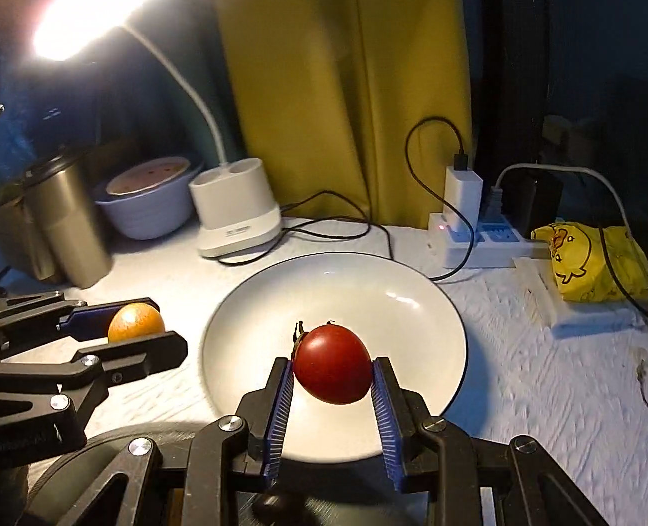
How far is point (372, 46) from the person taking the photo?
0.781ft

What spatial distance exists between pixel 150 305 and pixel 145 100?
15.74 inches

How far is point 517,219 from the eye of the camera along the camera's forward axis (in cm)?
28.3

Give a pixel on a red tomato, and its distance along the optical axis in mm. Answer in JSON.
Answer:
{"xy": [332, 371], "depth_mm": 108}

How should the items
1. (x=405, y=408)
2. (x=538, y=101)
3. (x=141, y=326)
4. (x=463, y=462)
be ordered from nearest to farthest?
(x=463, y=462) < (x=405, y=408) < (x=141, y=326) < (x=538, y=101)

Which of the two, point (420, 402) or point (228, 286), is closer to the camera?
point (420, 402)

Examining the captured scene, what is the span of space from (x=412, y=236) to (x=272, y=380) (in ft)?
0.911

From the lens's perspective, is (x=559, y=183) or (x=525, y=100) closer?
(x=559, y=183)

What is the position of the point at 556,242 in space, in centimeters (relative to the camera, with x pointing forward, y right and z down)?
(22.1, 20.9, -2.3)

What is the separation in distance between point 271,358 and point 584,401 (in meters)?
0.239

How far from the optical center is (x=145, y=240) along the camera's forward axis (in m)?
0.377

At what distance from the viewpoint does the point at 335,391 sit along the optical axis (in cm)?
10.8

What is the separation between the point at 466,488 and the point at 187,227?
42.3 centimetres

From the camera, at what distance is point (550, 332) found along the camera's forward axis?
0.204 meters

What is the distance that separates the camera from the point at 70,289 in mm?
291

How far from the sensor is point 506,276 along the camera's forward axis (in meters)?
0.267

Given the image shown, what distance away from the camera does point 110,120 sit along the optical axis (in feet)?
1.212

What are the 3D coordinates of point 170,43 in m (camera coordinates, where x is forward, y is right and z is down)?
(0.226, -0.156, -0.227)
